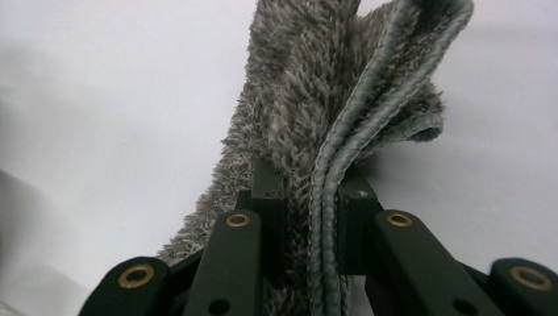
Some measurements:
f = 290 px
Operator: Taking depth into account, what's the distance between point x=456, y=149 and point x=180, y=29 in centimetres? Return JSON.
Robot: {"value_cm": 19}
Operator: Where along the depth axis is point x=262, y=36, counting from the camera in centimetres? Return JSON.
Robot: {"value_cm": 9}
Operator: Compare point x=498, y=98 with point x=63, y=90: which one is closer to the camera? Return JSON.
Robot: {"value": "point x=498, y=98"}
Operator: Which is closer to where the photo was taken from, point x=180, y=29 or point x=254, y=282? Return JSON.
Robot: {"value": "point x=254, y=282"}
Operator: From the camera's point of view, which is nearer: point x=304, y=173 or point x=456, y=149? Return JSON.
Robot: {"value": "point x=304, y=173"}
